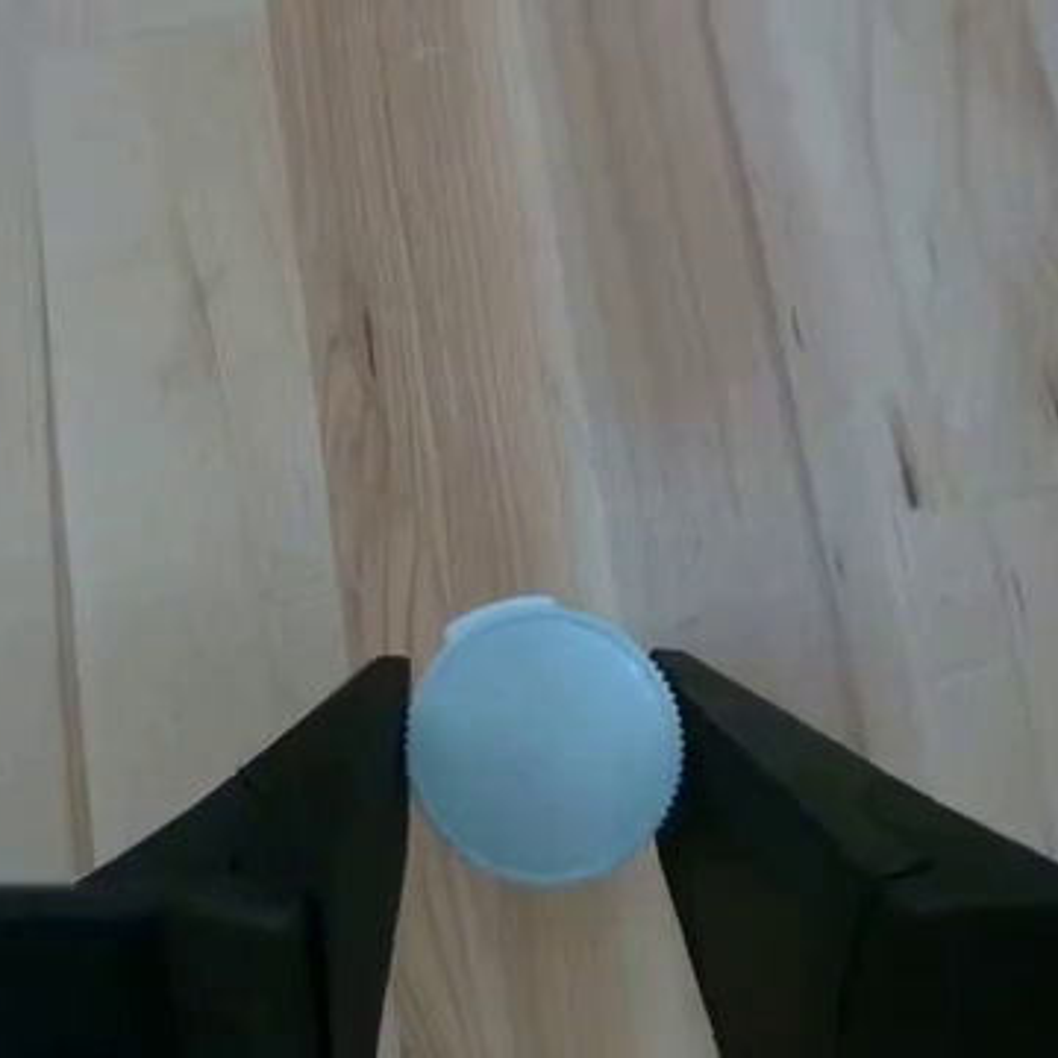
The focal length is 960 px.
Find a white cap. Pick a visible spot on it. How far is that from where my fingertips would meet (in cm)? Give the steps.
Where the fingertips would meet: at (529, 695), depth ≈ 10.9 cm
White cap: at (545, 750), depth ≈ 9.0 cm
Forward = object depth − fingertip depth = 9.0 − 10.9 = -1.9 cm
Right of the fingertips ≈ 0.0 cm
Down from the fingertips ≈ 0.2 cm
Distance = √(forward² + right² + down²) = √((-1.9)² + 0.0² + 0.2²) = 1.9 cm
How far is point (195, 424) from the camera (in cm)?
15.8
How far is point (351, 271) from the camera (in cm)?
16.1
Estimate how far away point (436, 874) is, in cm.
14.7
